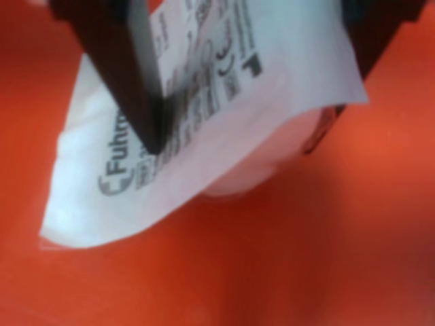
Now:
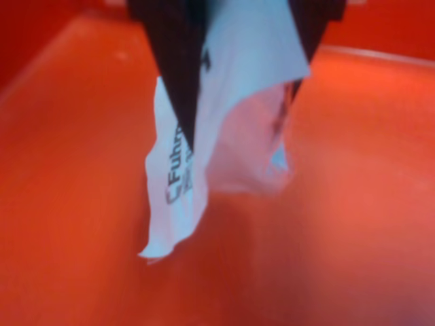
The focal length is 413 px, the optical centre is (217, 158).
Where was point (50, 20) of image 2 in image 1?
out of view
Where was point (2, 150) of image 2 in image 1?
out of view
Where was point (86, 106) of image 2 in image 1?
out of view
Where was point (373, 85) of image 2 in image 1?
out of view
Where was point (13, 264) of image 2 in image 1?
out of view
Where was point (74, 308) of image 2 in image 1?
out of view
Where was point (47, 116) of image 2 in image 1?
out of view
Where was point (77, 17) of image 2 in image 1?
out of view
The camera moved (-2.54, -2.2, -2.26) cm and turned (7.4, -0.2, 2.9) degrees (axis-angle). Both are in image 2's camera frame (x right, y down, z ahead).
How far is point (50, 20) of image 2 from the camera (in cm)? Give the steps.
Same point in image 1: out of view, so can't triangulate
Estimated depth: about 22.3 cm
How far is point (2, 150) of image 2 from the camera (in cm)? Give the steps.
Same point in image 1: out of view, so can't triangulate
Estimated depth: about 17.9 cm
